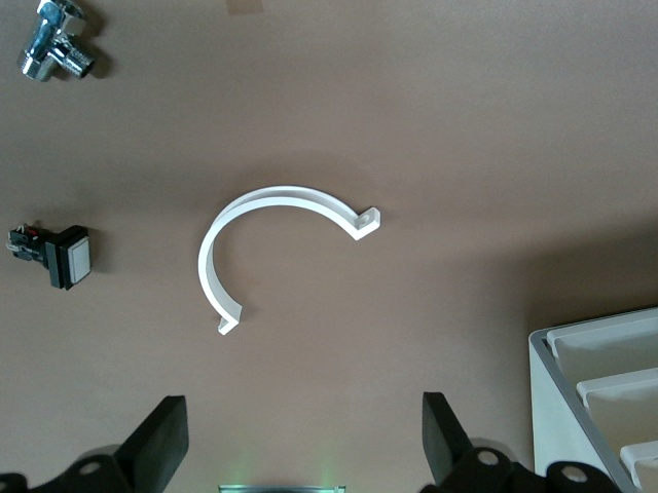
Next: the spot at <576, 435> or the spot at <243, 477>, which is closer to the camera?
spot at <576, 435>
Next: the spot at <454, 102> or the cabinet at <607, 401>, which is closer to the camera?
spot at <454, 102>
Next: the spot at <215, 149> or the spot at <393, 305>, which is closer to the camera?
spot at <215, 149>
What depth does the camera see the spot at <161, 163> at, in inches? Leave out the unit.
12.8
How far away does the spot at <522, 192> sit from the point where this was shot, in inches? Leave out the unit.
13.5
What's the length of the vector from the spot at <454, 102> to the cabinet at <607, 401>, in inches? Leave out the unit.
11.7
